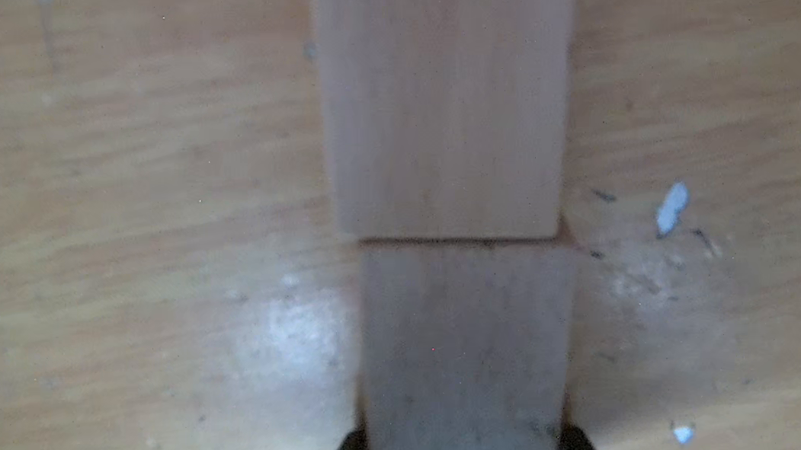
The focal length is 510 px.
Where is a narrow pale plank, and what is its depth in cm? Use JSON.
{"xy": [435, 426], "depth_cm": 8.6}
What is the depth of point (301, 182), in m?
0.078
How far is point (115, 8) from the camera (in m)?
0.070
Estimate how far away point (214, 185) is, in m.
0.078
